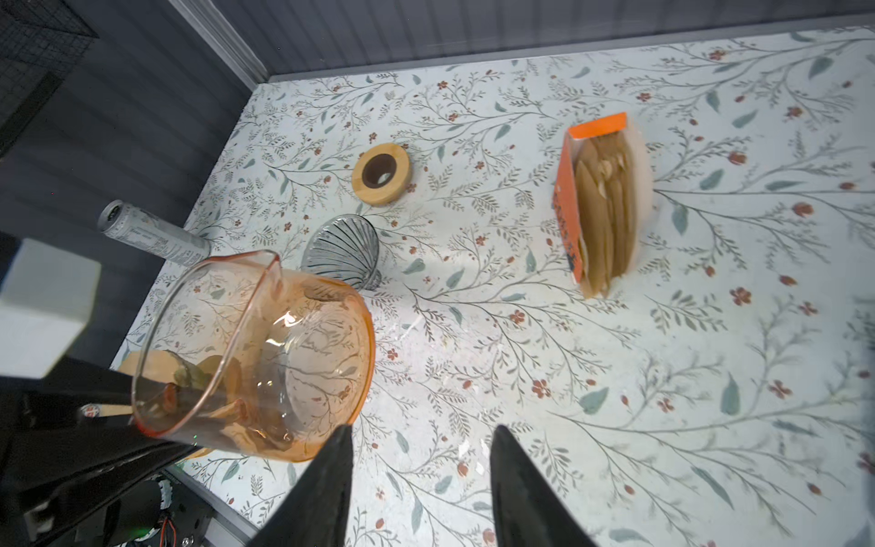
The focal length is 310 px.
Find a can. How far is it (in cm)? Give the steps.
Position in the image: (126, 223)
Edge pixels: (147, 251), (160, 218)
Span in pixels = √((160 − 147)² + (251 − 218)²) = 35 px
Actual span ≈ 5.6 cm
Distance from the camera = focal length × actual span / span in pixels = 310 × 5.6 / 35 = 49.6 cm
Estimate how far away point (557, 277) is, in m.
0.362
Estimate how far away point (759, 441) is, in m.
0.260
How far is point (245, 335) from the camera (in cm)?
13.5
